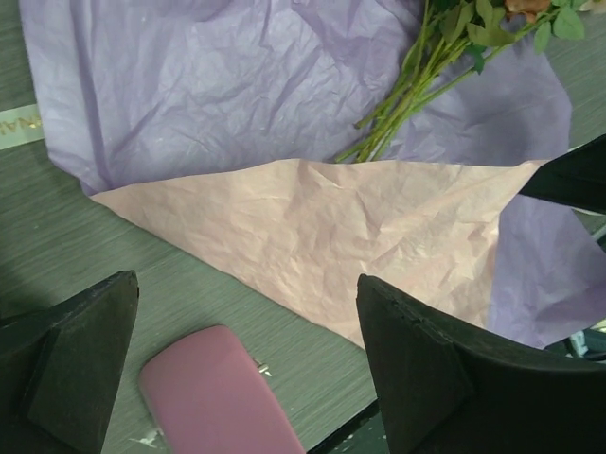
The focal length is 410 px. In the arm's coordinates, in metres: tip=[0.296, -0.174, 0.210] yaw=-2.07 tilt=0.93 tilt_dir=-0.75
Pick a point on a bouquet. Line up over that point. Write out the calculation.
Bouquet: at (466, 28)
Spot straight below the gripper: (168, 254)
Error right in the image: about 0.256 m
Error up in the image: about 0.205 m
Image right, in the arm's axes = (cos(yaw), sin(yaw)) = (cos(-2.07), sin(-2.07)) = (-0.479, -0.878)
Image up, in the arm's axes = (-sin(yaw), cos(yaw)) = (0.878, -0.479)
Move = error right * image right + error up * image up = 0.256 * (-0.479, -0.878) + 0.205 * (0.878, -0.479) = (0.057, -0.323) m
Target = tip + move = (0.296, -0.174) + (0.057, -0.323) = (0.353, -0.497) m
Distance to move = sqrt(0.057^2 + (-0.323)^2) = 0.328 m
Lined up to begin with (within 0.02 m)? 0.328 >= 0.02, so no
